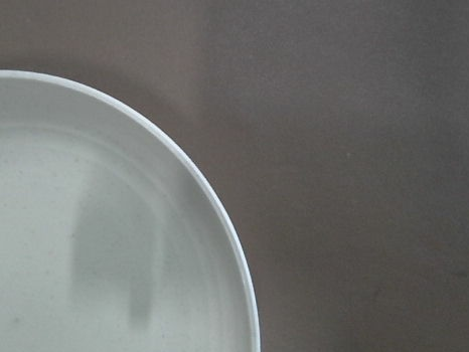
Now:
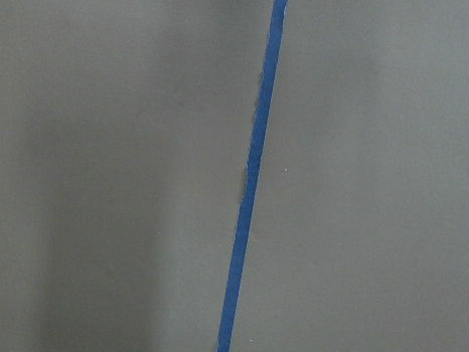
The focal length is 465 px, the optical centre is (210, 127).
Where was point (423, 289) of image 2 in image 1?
out of view
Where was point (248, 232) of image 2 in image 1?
out of view
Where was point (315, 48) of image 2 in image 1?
out of view
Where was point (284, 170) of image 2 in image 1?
out of view
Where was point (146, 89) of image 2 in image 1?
[387, 243]
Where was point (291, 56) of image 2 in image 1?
out of view
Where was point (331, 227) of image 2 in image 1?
out of view
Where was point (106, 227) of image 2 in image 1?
out of view
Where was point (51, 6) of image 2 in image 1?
[203, 95]
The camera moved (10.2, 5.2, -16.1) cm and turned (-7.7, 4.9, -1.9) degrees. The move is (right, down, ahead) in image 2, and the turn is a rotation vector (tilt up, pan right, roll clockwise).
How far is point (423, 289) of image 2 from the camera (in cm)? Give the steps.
Same point in image 1: out of view, so can't triangulate
Depth by eye ≈ 35.7 cm
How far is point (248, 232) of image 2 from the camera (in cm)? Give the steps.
Same point in image 1: out of view, so can't triangulate
Depth by eye ≈ 35.9 cm
